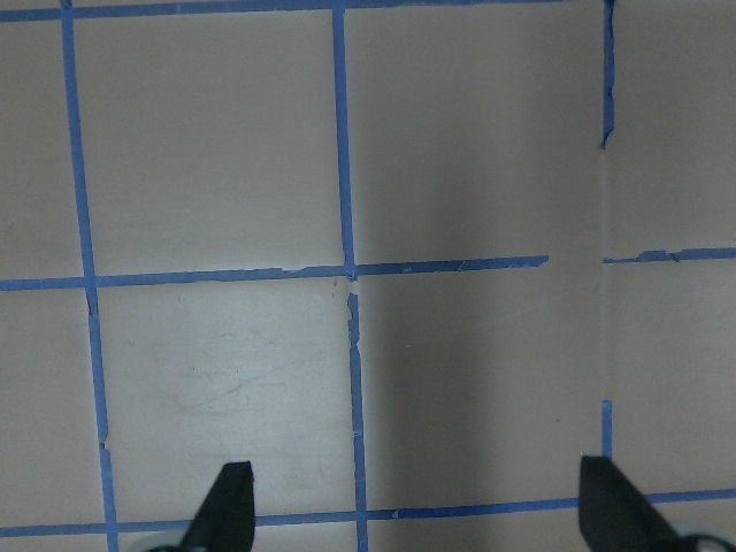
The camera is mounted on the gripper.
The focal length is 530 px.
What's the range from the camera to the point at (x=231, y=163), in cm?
48.4 centimetres

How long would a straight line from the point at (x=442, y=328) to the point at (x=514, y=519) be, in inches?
8.0 inches

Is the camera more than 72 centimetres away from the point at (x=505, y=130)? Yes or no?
no

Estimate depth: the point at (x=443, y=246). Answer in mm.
496 millimetres

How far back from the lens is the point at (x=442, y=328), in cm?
50.3 centimetres

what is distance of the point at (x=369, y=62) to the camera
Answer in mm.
479 millimetres

